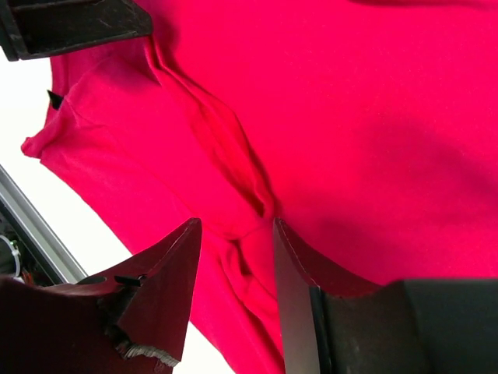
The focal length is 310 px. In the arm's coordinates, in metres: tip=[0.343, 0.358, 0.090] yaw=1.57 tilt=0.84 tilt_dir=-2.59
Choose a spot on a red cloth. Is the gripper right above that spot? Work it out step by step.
Red cloth: pixel (360, 138)
Where the gripper would land: (289, 199)
Offset right in the picture ≈ 0.043 m
Offset up in the picture ≈ 0.042 m
Picture right, in the arm's axes = (cos(yaw), sin(yaw)) = (cos(1.57), sin(1.57)) = (0.001, 1.000)
Picture up, in the arm's axes = (-sin(yaw), cos(yaw)) = (-1.000, 0.001)
Move = offset right × picture right + offset up × picture up = 0.043 × (0.001, 1.000) + 0.042 × (-1.000, 0.001) = (-0.042, 0.043) m
Target = tip + move = (0.343, 0.358) + (-0.042, 0.043) = (0.301, 0.401) m
Length of the move = √((-0.042)² + 0.043²) = 0.060 m
Lined up (within 0.02 m)? 0.060 ≥ 0.02, so no
